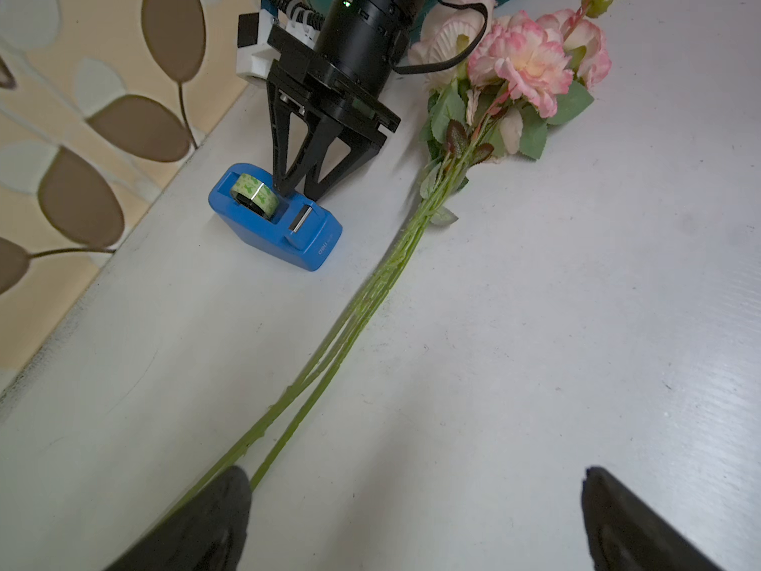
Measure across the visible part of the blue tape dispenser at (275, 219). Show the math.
Physical size ≈ 12.2 cm
Edges: (217, 183), (329, 253)
Size in pixels = sqrt((329 - 217)^2 + (253 - 183)^2) = 132 px
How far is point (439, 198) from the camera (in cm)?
28.5
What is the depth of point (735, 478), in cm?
19.2
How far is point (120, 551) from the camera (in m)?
0.258
